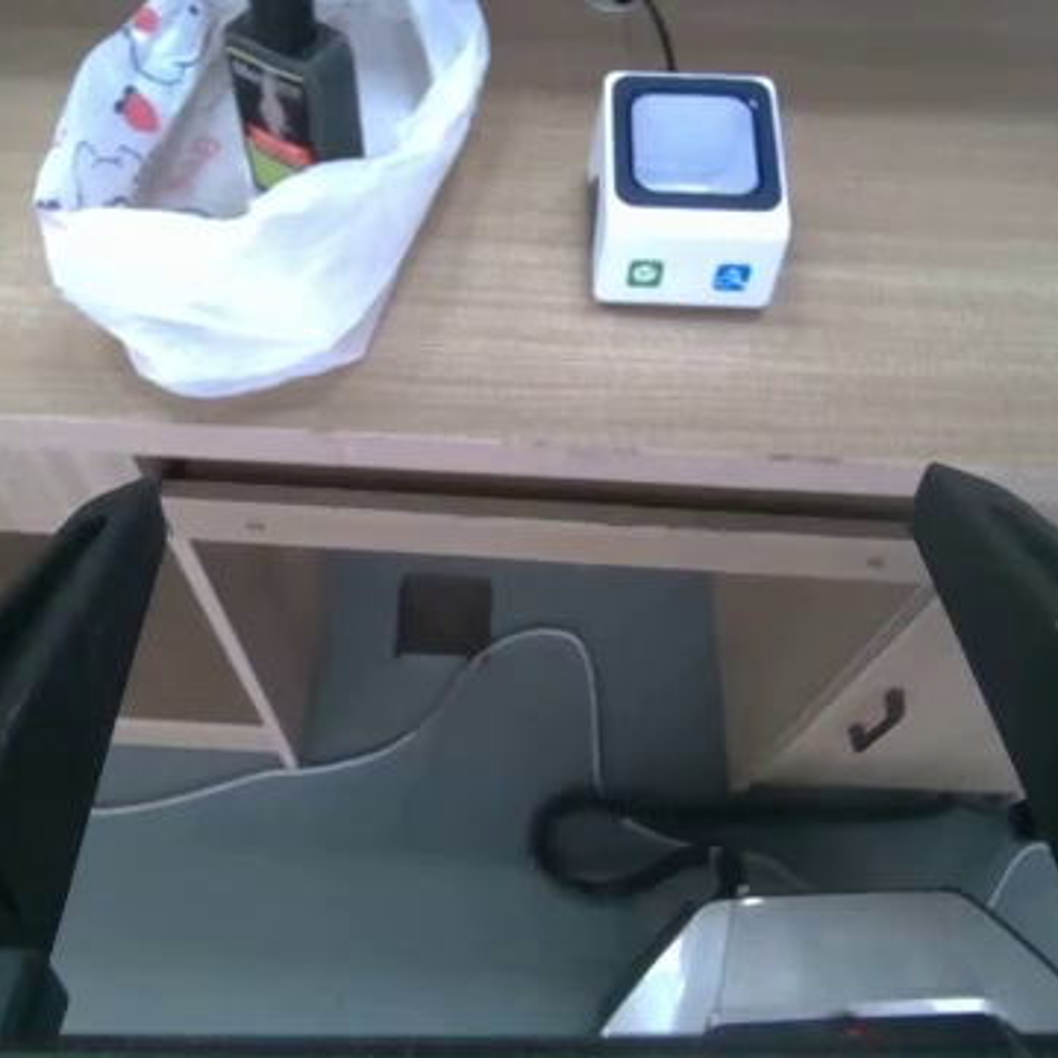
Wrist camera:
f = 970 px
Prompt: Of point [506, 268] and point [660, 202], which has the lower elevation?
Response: point [506, 268]

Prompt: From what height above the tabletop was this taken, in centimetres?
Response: about 39.2 cm

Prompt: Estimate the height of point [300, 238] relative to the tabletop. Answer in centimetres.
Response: about 8.5 cm

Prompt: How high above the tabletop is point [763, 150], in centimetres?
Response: about 6.3 cm

